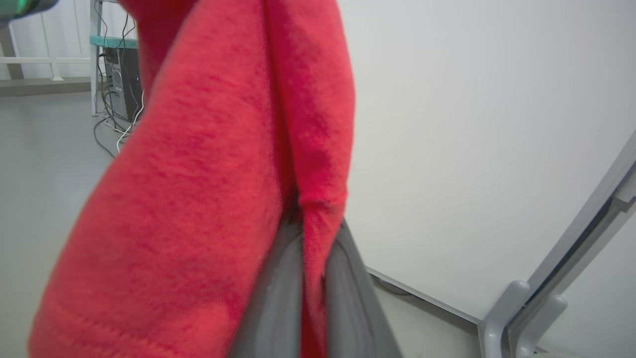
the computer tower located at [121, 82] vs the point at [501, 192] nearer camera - The point at [501, 192].
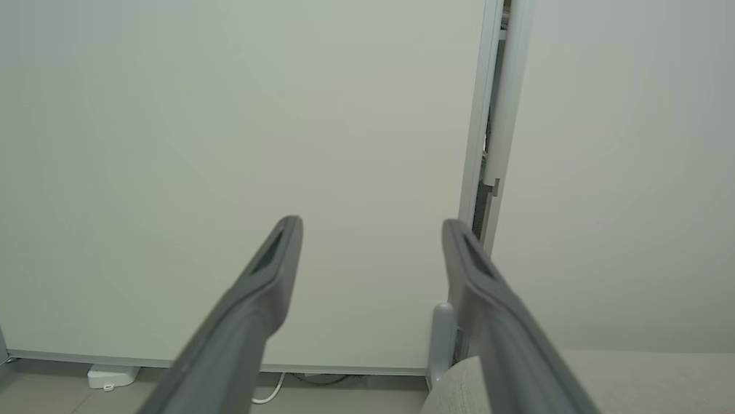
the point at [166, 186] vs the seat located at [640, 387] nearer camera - The seat located at [640, 387].
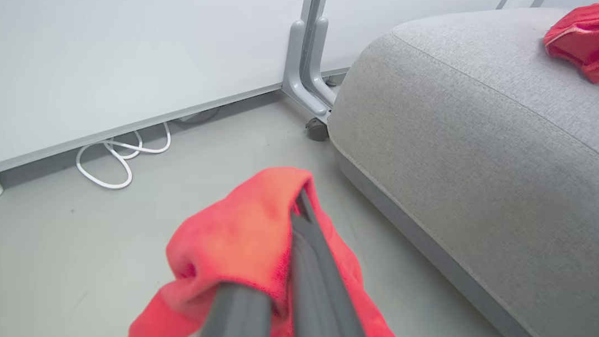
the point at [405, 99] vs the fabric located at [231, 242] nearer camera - The fabric located at [231, 242].
